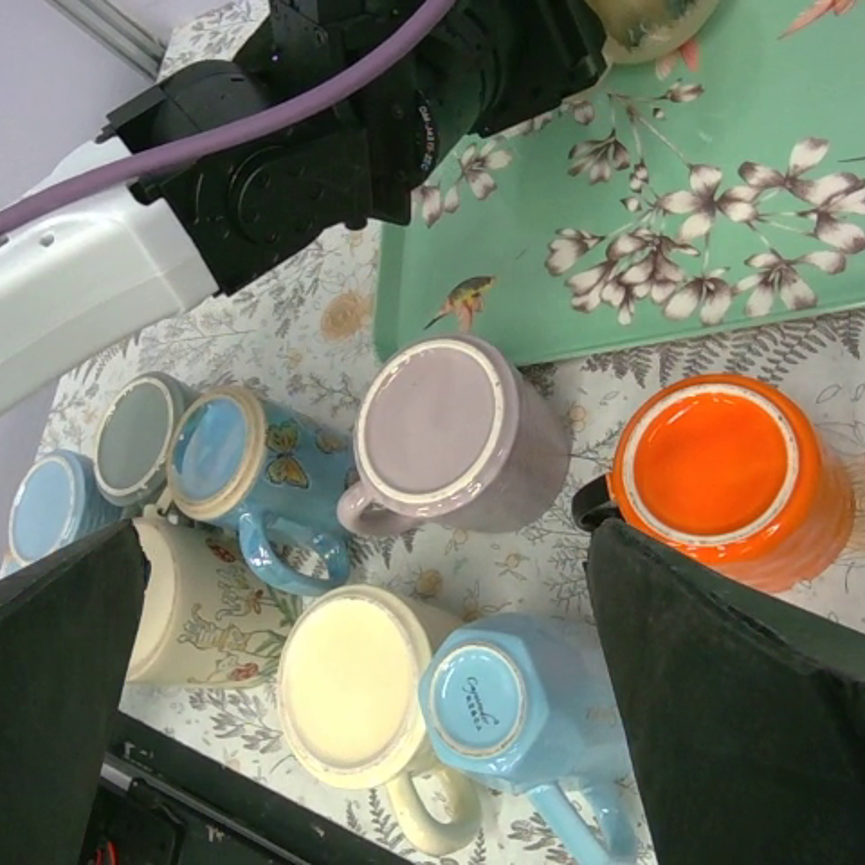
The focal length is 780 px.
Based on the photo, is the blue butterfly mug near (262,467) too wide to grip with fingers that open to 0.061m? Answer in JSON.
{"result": true}
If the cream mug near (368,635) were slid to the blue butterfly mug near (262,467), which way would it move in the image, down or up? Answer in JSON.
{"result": "up"}
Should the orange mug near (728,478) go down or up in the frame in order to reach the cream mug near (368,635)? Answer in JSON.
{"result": "down"}
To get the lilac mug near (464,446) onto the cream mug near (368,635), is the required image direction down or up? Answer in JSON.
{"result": "down"}
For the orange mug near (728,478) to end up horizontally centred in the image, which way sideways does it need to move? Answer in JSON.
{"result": "left"}
